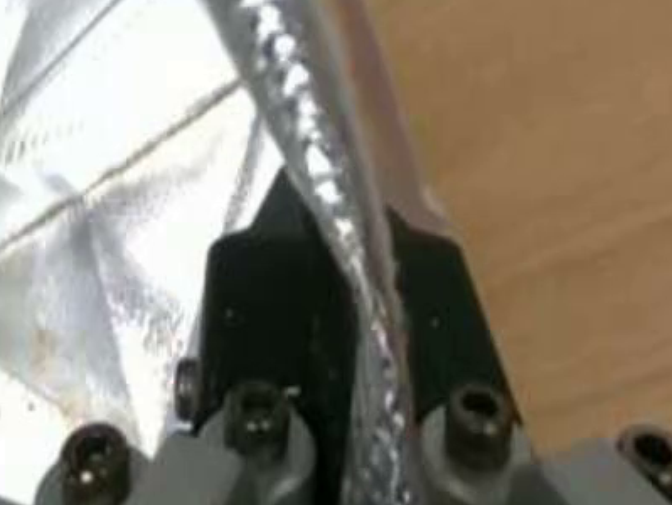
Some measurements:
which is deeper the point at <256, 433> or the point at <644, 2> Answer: The point at <644, 2>
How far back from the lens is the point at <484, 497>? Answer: Approximately 92 mm
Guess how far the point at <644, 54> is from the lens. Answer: Approximately 403 mm
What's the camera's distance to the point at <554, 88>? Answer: Approximately 417 mm
